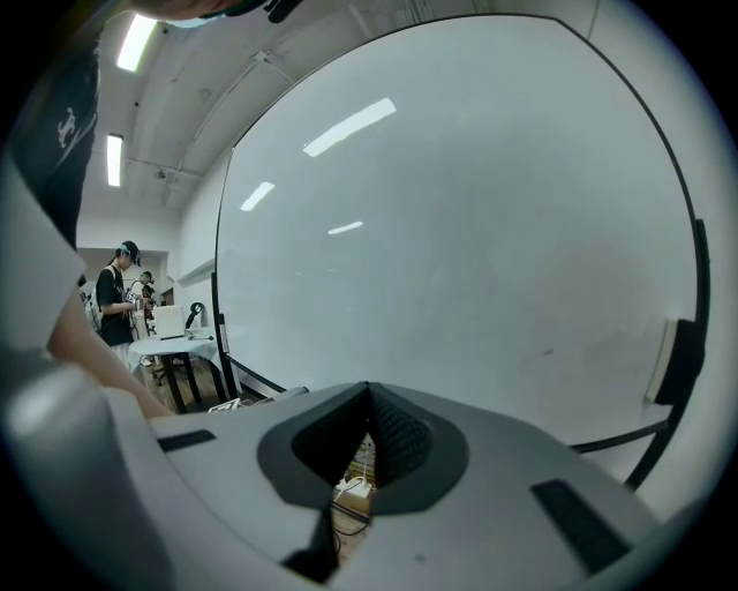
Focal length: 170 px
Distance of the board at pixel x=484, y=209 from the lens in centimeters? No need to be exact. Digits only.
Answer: 27
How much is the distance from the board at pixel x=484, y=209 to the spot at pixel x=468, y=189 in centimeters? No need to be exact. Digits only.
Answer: 5
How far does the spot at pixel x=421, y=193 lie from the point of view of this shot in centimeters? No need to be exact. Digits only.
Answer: 31
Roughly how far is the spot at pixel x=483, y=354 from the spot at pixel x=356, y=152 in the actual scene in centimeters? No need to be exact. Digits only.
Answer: 54
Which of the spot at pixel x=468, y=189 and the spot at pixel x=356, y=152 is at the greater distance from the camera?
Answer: spot at pixel x=356, y=152
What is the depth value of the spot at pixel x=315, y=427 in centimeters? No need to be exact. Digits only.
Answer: 6
